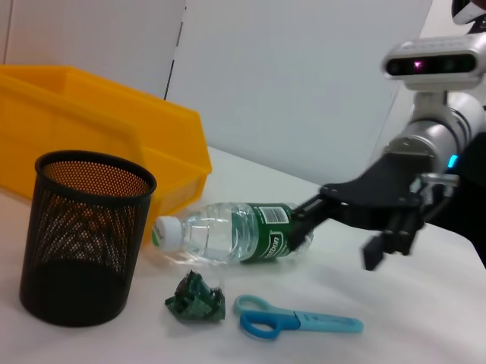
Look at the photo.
### The scissors and the pen holder: which one is nearer to the camera?
the pen holder

### What would a ruler say the pen holder is, lengthwise?
13.0 cm

